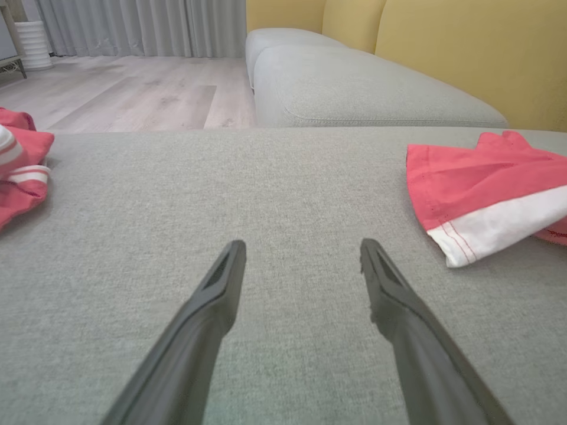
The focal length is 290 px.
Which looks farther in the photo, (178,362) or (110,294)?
(110,294)

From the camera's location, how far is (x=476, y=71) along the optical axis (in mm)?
792

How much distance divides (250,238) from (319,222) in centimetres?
5.1

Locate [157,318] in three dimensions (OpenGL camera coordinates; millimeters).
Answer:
(-65, -55, -150)

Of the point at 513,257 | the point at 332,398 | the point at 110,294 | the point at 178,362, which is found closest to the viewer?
the point at 178,362

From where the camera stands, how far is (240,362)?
0.133 metres

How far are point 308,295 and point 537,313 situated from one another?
13.3cm

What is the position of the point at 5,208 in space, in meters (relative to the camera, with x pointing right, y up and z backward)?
(-0.188, 0.003, -0.200)

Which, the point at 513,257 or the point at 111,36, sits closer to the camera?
the point at 513,257

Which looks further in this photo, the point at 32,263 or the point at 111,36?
the point at 111,36

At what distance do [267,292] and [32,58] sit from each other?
3318mm

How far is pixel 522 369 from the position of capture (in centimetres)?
12.9

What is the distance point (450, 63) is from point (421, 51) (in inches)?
8.14

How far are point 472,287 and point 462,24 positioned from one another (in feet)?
3.340

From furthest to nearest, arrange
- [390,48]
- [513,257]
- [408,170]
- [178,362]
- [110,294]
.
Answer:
[390,48] > [408,170] > [513,257] > [110,294] > [178,362]

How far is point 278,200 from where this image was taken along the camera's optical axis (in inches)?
9.03

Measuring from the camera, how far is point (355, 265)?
176mm

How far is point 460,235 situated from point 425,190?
0.143 feet

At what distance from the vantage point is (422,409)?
5.7 cm

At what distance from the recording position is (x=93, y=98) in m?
1.845

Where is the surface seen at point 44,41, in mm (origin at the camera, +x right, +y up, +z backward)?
(-2020, 1455, -2518)

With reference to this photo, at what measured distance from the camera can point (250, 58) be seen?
1.815 metres

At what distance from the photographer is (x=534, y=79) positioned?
0.618 meters
